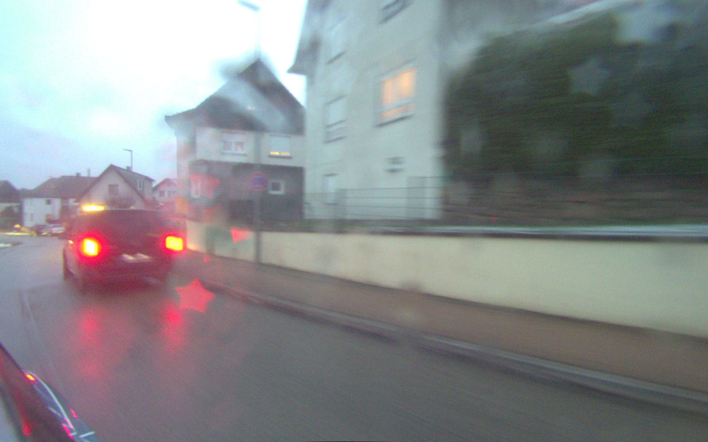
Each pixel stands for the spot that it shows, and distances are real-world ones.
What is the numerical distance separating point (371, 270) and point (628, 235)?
4.53 metres

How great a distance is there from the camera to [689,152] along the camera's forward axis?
5613 millimetres

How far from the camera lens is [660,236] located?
4619 millimetres

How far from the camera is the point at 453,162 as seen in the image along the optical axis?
9.11m

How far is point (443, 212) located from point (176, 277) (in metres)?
6.29

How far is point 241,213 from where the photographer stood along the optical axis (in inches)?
561

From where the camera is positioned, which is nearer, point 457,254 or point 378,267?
point 457,254

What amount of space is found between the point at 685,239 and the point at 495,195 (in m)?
3.97

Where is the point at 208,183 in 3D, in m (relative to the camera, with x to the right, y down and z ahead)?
(-6.18, -1.56, 16.28)

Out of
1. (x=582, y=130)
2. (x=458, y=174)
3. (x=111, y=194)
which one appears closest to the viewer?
(x=582, y=130)

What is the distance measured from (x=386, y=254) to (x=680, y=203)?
495 centimetres

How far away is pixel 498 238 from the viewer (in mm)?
5883

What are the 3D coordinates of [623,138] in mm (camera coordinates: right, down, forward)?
(4592, -1320, 6158)

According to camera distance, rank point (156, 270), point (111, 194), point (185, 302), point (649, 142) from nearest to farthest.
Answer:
point (649, 142) < point (156, 270) < point (185, 302) < point (111, 194)

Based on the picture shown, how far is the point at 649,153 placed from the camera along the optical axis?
5908mm

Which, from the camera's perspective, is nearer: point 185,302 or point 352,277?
point 352,277

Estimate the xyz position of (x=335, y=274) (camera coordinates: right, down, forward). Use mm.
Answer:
(-317, 1311, 9009)

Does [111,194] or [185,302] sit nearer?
[185,302]

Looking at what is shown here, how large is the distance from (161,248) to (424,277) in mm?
5412

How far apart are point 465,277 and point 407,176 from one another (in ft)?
14.4

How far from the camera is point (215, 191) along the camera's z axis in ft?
54.0

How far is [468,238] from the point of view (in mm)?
6291

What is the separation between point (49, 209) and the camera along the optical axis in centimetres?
6016
